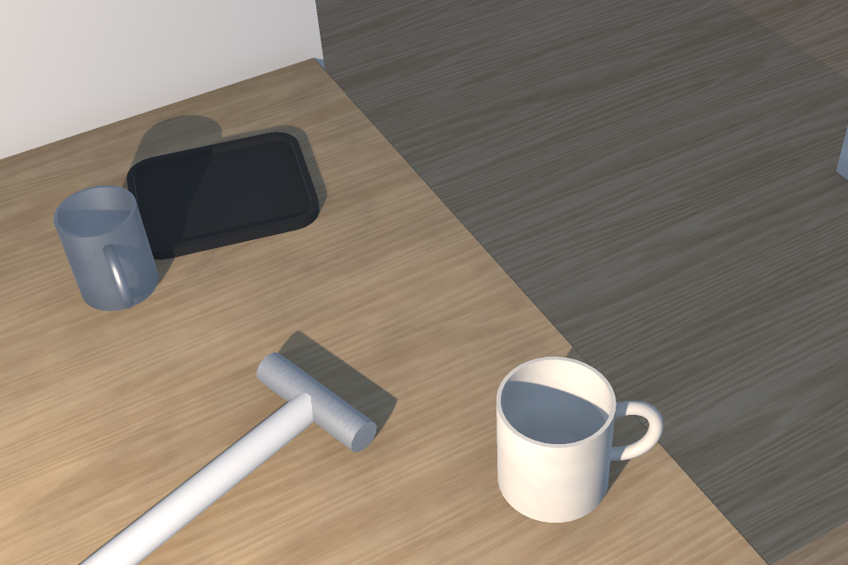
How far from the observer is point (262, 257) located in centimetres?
99.6

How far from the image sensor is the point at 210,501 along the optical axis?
0.785 metres

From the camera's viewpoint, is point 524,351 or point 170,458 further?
point 524,351

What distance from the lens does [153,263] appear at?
0.966 meters

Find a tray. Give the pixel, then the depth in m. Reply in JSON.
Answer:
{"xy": [223, 194], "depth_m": 1.062}

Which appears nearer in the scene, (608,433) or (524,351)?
(608,433)

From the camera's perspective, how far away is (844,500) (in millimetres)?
1744

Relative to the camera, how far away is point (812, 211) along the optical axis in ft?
7.415

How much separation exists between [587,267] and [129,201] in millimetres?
1365

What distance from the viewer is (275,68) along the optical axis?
122.6 cm

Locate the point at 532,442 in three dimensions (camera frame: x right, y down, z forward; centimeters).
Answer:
(7.2, 10.6, 71.6)

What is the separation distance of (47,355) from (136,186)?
22.6 centimetres

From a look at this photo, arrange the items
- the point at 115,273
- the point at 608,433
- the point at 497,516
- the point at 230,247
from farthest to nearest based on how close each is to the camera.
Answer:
1. the point at 230,247
2. the point at 115,273
3. the point at 497,516
4. the point at 608,433

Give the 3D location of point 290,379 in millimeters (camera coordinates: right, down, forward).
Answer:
(-105, 76, 850)

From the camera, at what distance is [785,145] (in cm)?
242.8

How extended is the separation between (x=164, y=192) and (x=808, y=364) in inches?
52.03

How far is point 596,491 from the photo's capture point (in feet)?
2.504

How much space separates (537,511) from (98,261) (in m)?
0.425
